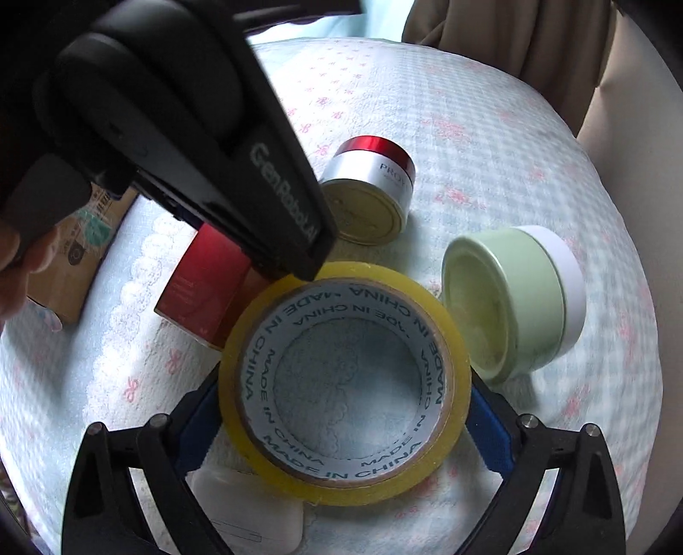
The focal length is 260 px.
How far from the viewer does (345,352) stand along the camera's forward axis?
128 millimetres

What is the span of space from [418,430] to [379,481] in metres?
0.025

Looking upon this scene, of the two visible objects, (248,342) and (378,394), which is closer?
(248,342)

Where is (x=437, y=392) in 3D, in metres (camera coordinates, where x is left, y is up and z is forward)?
(-0.036, -0.038, 0.089)

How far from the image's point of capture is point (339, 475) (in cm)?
7.5

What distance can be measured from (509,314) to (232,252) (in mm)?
114

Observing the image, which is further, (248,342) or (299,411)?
(299,411)

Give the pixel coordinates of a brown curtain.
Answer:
(512, 43)

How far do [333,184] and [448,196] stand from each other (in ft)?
0.304

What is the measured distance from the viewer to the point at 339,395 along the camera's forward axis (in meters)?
0.120

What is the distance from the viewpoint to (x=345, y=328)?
0.132 metres

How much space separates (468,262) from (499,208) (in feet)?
0.324

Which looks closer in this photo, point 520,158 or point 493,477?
point 493,477

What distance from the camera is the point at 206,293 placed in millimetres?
103

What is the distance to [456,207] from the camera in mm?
160

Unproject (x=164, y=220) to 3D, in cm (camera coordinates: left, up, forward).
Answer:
(14.3, 5.8, 17.1)

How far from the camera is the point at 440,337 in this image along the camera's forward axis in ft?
0.298

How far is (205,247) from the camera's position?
112 millimetres

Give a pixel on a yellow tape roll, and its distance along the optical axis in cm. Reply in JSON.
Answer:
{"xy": [354, 491], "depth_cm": 7.0}
